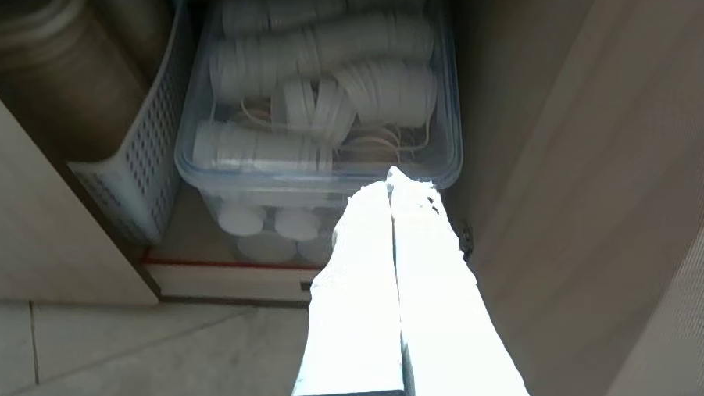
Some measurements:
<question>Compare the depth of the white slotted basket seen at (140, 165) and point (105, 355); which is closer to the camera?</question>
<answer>white slotted basket seen at (140, 165)</answer>
